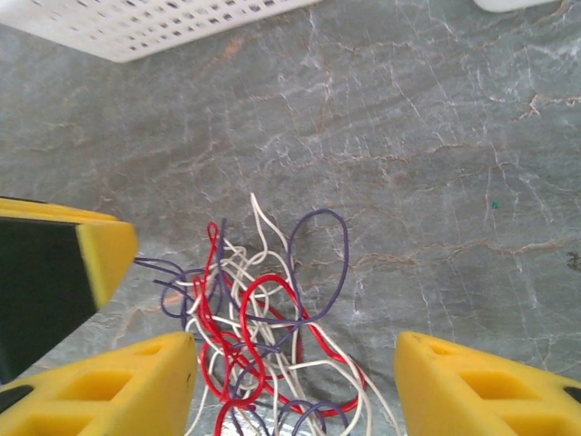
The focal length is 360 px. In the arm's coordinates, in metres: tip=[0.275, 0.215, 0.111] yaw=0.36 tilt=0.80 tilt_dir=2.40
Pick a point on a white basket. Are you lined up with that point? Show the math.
White basket: at (118, 31)
Going straight down, the gripper lands at: (375, 327)
Gap right in the picture ≈ -0.149 m
Gap up in the picture ≈ 0.188 m
Picture right, in the arm's axes = (cos(yaw), sin(yaw)) = (cos(0.36), sin(0.36)) = (0.936, 0.352)
Picture up, in the arm's axes = (-sin(yaw), cos(yaw)) = (-0.352, 0.936)
Move = gap right × picture right + gap up × picture up = -0.149 × (0.936, 0.352) + 0.188 × (-0.352, 0.936) = (-0.206, 0.124) m
Goal = tip + move = (0.275, 0.215) + (-0.206, 0.124) = (0.069, 0.339) m
Length of the move = √((-0.206)² + 0.124²) = 0.240 m
Lined up (within 0.02 m)? 0.240 ≥ 0.02, so no
